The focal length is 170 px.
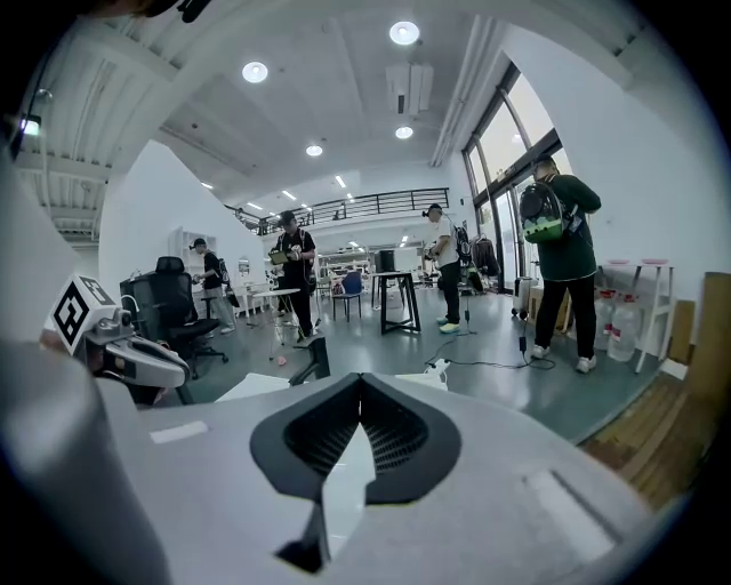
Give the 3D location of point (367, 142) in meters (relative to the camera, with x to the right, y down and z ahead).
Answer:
(0.157, -4.884, 4.716)

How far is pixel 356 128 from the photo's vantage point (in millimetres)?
4161

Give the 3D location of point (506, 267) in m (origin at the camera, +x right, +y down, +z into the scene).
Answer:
(3.313, -0.478, 3.269)

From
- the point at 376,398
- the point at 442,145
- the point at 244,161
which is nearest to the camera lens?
the point at 376,398

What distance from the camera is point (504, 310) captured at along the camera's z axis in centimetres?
229.9

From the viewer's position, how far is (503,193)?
9.528ft

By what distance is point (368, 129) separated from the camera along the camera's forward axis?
4199 mm

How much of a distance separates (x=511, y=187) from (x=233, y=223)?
20.946 ft

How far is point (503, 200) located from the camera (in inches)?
117.18

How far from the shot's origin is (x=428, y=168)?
17.585ft

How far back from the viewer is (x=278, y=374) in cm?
128.9

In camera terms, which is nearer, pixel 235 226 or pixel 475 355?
pixel 475 355

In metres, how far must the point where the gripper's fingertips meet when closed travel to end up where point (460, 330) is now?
2.129

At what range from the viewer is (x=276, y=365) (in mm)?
1447

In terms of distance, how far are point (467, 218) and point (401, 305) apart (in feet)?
11.182

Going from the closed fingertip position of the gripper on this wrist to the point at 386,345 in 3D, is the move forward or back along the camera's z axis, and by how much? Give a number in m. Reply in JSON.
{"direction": "forward", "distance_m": 1.611}

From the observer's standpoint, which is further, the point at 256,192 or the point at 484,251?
the point at 256,192

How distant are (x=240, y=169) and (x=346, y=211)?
4.730m

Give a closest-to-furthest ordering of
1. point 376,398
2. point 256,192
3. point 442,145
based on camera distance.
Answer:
point 376,398 → point 442,145 → point 256,192

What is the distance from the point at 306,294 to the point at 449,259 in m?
1.741

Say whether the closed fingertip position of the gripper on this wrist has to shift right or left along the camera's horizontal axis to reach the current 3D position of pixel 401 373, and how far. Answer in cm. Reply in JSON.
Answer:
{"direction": "right", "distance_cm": 30.1}

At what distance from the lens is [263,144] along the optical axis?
14.106 feet

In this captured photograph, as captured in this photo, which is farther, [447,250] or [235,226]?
[235,226]

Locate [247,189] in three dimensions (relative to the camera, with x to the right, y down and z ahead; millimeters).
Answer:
(-5271, -4561, 6360)

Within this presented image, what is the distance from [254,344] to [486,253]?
15.934ft

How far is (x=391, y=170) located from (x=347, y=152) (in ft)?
5.610

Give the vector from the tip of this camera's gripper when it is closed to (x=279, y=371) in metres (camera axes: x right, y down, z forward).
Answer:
(-0.715, 0.670, 1.217)
